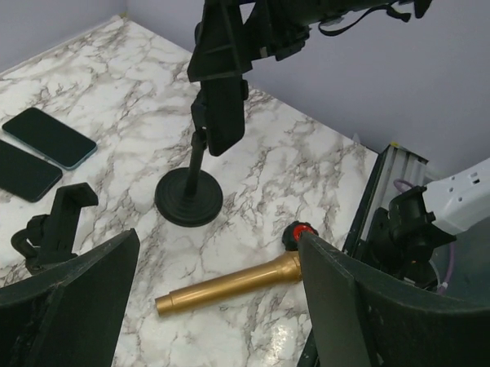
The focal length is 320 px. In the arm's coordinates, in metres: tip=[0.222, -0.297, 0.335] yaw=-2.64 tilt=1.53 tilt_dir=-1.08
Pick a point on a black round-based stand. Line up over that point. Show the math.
Black round-based stand: pixel (188, 199)
Going straight down, the gripper lands at: (174, 365)
Offset right in the picture ~ -0.005 m (measured parallel to the ground, though from here the point appears right of the landing spot)
Offset up in the picture ~ 0.239 m
Picture right, in the arm's axes = (cos(yaw), sin(yaw)) = (cos(-2.64), sin(-2.64)) = (-0.877, -0.481)
Picture up, in the arm's axes = (-sin(yaw), cos(yaw)) = (0.481, -0.877)
Move = offset right * picture right + offset up * picture up = -0.005 * (-0.877, -0.481) + 0.239 * (0.481, -0.877) = (0.119, -0.207) m
Target = tip + move = (0.222, -0.297) + (0.119, -0.207) = (0.341, -0.504) m
Length of the move = sqrt(0.119**2 + (-0.207)**2) = 0.239 m
Already lined up (within 0.02 m)? 0.239 >= 0.02, so no
